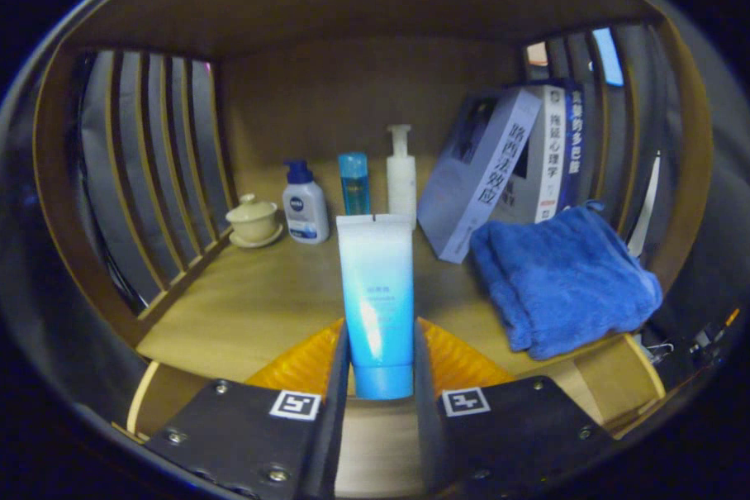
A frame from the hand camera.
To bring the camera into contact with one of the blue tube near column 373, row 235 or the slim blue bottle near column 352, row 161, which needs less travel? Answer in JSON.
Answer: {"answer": "the blue tube"}
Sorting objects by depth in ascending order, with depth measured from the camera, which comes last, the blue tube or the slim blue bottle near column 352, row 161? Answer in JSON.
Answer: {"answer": "the slim blue bottle"}
